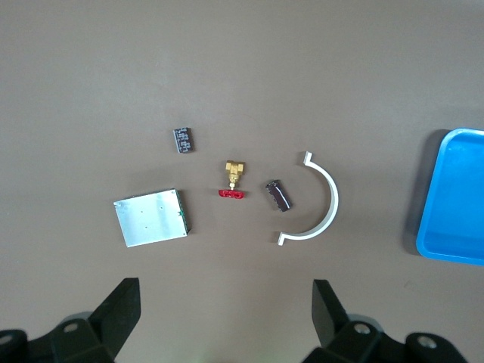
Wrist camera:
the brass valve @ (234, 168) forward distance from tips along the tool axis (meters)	0.420
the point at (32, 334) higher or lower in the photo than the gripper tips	lower
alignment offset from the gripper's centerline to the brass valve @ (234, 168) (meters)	left: 0.009 / up: 0.058
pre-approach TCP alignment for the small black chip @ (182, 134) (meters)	left: 0.111 / up: 0.124
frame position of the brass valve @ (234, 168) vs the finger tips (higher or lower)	higher
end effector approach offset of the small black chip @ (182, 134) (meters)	0.418
